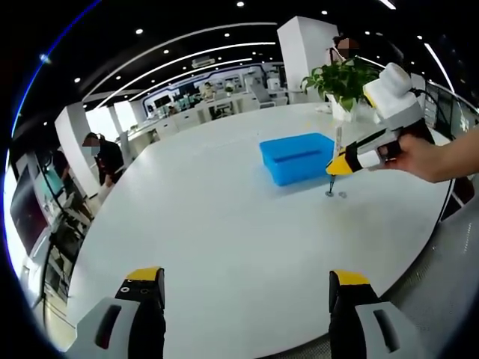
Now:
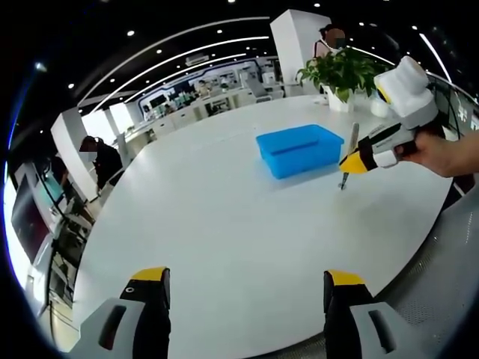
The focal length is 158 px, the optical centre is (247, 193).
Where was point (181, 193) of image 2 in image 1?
[182, 195]
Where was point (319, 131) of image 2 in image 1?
[321, 139]
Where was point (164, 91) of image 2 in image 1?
[169, 92]
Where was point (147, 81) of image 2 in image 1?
[153, 81]
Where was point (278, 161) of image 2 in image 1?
[281, 169]
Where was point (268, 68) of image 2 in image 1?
[273, 74]
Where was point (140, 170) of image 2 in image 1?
[141, 170]
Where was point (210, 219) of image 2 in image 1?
[210, 223]
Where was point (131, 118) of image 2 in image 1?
[135, 117]
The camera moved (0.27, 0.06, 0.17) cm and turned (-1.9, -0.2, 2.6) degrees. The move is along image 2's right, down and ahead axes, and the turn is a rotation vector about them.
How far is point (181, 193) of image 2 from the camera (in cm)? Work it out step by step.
Same point in image 1: (182, 195)
Lens distortion: small
Without the rotation = (182, 195) rotated by (1.9, 0.2, -2.6) degrees = (183, 193)
Disparity in x = 183 - 181 = 2 px, too small to triangulate
Estimated depth ~ 35.3 cm
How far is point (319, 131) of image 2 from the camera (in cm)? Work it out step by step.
Same point in image 1: (321, 139)
Lens distortion: too large to triangulate
Estimated depth ~ 35.4 cm
